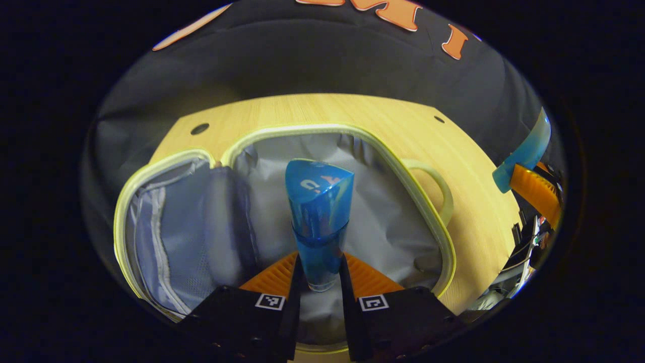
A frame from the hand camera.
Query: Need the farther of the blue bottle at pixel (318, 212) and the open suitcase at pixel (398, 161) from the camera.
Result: The open suitcase
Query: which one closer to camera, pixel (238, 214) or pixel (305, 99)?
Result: Pixel (238, 214)
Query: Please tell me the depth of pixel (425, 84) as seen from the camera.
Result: 465 mm
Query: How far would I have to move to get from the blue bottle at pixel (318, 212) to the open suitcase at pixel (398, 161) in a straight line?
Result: 178 mm
